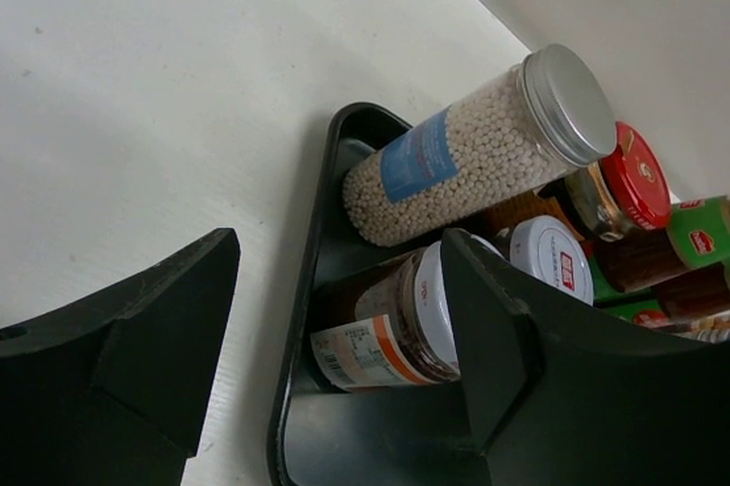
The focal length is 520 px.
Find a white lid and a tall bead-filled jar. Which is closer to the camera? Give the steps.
White lid: at (546, 252), depth: about 27.0 cm
Tall bead-filled jar: at (538, 123), depth: about 22.2 cm
Compare the depths: 22.2 < 27.0
Closer: tall bead-filled jar
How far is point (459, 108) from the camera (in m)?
0.261
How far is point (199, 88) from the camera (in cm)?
28.5
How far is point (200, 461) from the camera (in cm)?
21.7
